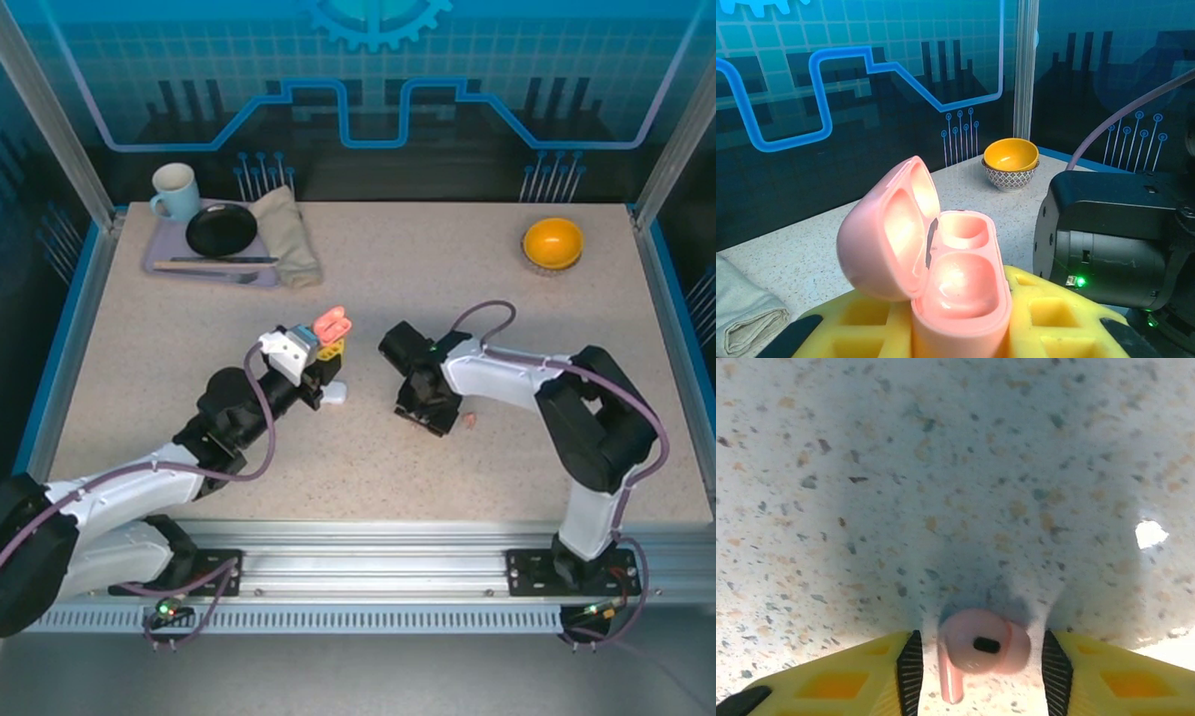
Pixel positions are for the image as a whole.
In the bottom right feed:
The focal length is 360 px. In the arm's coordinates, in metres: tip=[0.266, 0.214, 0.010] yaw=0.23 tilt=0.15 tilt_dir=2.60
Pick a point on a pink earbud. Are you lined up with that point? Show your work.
Pink earbud: pixel (978, 646)
Spot straight below the gripper: (982, 649)
Offset right in the picture ≈ -0.001 m
Offset up in the picture ≈ 0.006 m
Picture right, in the arm's axes = (cos(yaw), sin(yaw)) = (cos(0.23), sin(0.23)) = (0.974, 0.228)
Picture up, in the arm's axes = (-sin(yaw), cos(yaw)) = (-0.228, 0.974)
Move = offset right × picture right + offset up × picture up = -0.001 × (0.974, 0.228) + 0.006 × (-0.228, 0.974) = (-0.002, 0.006) m
New position = tip + move = (0.266, 0.214) + (-0.002, 0.006) = (0.264, 0.220) m
Distance to move = √((-0.002)² + 0.006²) = 0.006 m
Lined up (within 0.02 m)? 0.006 < 0.02, so yes
